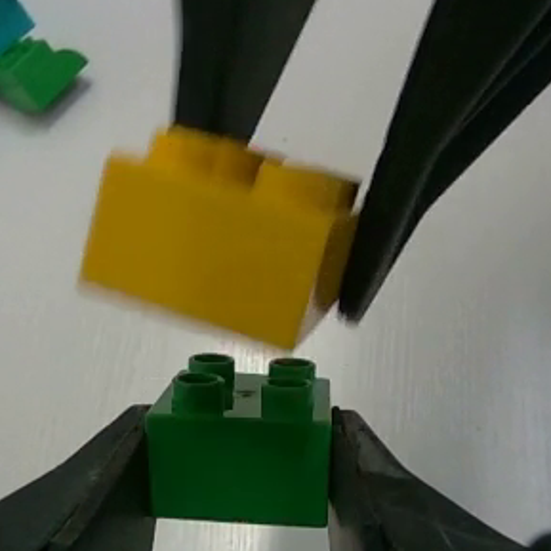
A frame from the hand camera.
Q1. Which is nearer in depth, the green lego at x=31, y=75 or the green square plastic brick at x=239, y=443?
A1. the green square plastic brick

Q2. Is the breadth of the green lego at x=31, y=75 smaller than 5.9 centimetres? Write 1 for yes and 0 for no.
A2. 1

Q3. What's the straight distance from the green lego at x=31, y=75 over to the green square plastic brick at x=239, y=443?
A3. 38.2 centimetres

